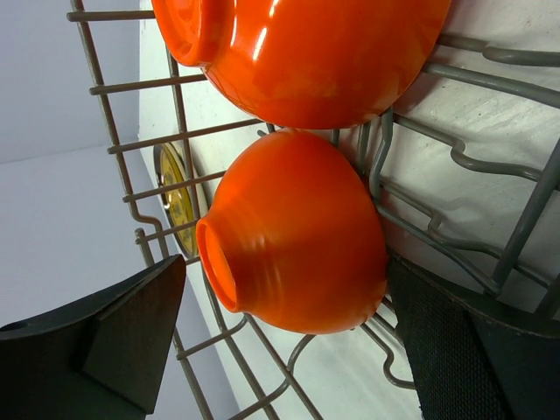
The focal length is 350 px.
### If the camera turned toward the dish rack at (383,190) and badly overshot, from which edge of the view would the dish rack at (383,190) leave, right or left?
Left

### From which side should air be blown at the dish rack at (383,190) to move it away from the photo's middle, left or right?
Left

